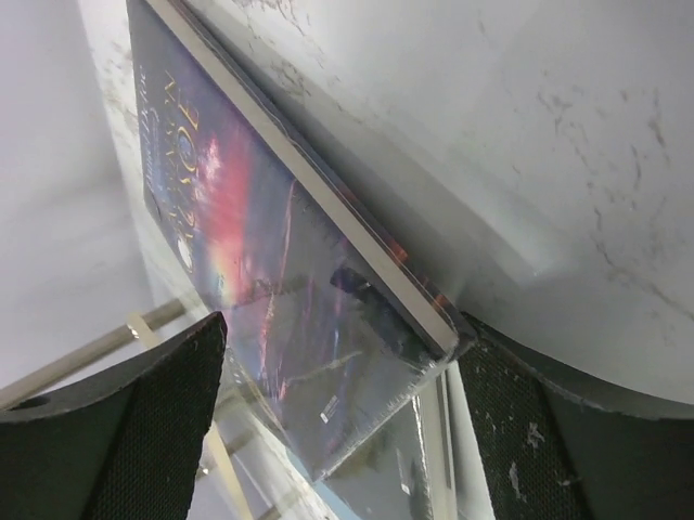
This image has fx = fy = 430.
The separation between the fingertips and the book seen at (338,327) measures 0.4 centimeters.
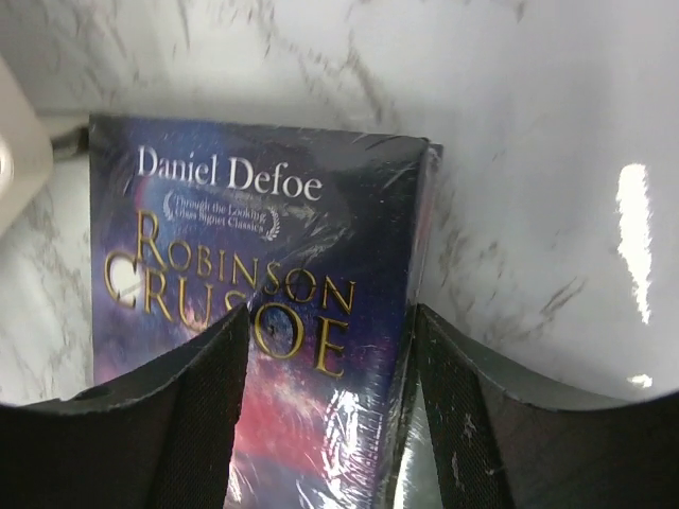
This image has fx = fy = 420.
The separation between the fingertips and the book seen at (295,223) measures 4.2 centimeters.
